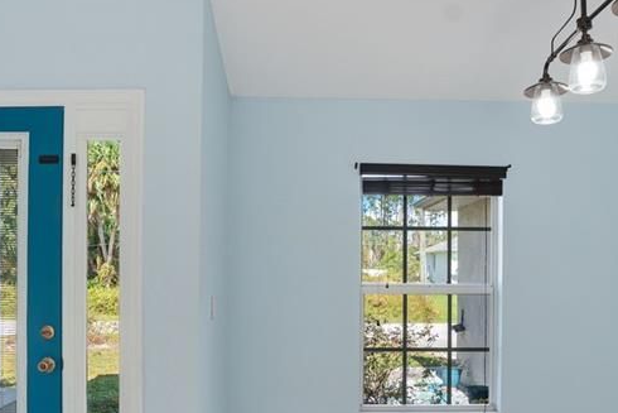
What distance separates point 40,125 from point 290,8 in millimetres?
1355

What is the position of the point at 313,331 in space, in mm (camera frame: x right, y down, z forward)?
(28, 840, 3722)

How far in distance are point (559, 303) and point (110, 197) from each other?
2.92 meters

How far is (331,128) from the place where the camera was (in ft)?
12.8

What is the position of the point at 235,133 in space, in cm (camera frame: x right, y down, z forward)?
(-49, -46, 386)

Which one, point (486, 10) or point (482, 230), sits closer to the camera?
point (486, 10)

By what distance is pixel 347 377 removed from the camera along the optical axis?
12.1 feet

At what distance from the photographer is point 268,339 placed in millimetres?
3705

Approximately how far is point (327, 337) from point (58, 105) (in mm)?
2102

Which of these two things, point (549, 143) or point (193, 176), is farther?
point (549, 143)

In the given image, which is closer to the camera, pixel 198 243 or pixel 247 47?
pixel 198 243

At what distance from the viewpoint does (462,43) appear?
3345mm

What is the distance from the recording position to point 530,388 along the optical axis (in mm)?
3718

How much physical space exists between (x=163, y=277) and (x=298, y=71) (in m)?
1.66

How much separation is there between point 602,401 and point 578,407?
0.55 feet

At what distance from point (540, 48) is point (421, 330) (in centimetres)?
189

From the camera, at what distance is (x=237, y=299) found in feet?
12.2

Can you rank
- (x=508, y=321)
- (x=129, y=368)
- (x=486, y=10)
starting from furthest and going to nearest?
(x=508, y=321) > (x=486, y=10) > (x=129, y=368)

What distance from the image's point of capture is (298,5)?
3.06 meters

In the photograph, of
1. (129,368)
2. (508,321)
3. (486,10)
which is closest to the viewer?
(129,368)

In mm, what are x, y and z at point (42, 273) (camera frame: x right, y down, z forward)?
(-1214, 313, 2580)

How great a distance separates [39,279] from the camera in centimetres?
258

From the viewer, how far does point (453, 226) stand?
3989 mm
